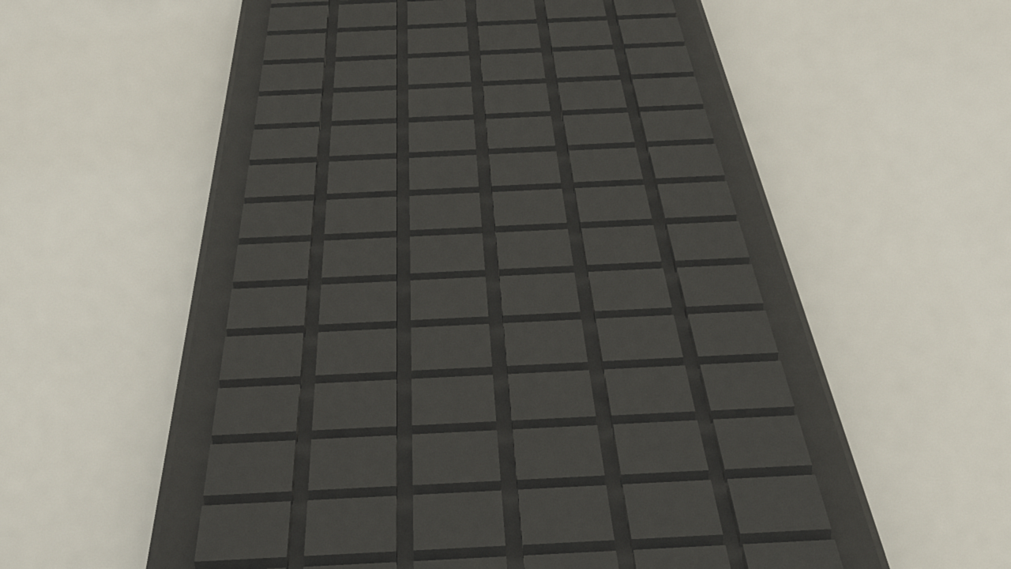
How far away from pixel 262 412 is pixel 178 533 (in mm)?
35

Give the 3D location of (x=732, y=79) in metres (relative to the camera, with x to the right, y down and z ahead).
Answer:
(0.062, -0.056, 0.549)

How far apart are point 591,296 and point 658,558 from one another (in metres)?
0.091

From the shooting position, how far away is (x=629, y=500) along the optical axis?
1.180 feet

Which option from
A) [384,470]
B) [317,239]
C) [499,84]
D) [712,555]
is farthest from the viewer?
[499,84]

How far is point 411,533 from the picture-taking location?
35.8 centimetres

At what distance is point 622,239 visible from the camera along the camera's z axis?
0.441 meters

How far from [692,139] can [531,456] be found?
134mm

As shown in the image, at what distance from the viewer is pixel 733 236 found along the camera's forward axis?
17.34 inches

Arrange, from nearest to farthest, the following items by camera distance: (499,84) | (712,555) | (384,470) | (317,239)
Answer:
(712,555), (384,470), (317,239), (499,84)

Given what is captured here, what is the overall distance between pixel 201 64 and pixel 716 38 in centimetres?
14.6

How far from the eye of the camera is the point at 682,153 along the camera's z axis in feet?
1.558

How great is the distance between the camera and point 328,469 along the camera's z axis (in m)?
0.370

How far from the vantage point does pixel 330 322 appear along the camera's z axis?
41.5 centimetres

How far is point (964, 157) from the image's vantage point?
50.6cm

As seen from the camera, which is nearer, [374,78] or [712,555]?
[712,555]

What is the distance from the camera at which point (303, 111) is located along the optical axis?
500 millimetres

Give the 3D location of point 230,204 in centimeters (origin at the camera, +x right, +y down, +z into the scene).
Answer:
(-6.4, -1.9, 46.6)

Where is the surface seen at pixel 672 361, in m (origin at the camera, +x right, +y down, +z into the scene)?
(0.033, 0.015, 0.400)

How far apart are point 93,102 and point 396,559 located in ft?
0.786

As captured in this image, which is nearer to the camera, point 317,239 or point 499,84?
point 317,239

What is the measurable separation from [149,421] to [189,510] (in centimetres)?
5.4
